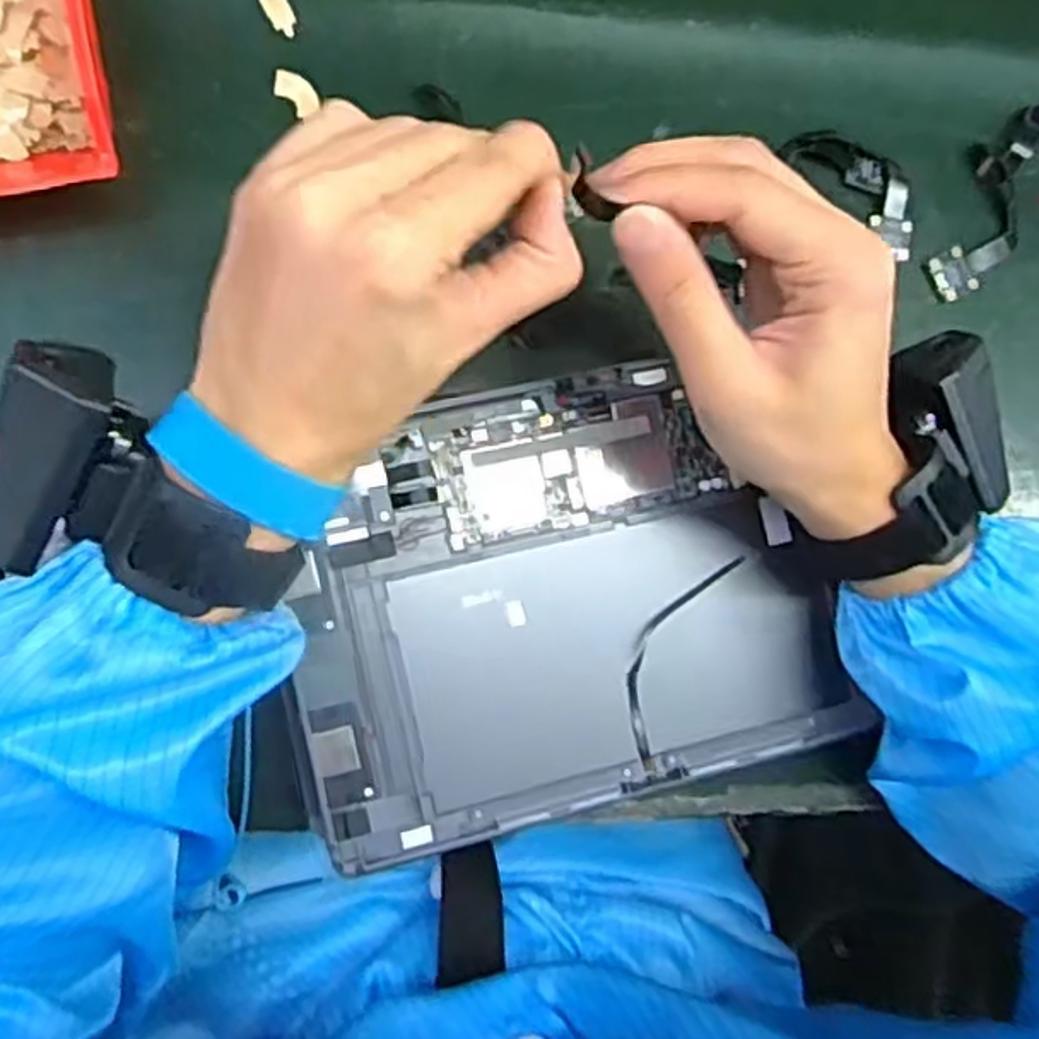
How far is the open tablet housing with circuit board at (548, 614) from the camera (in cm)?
38.5
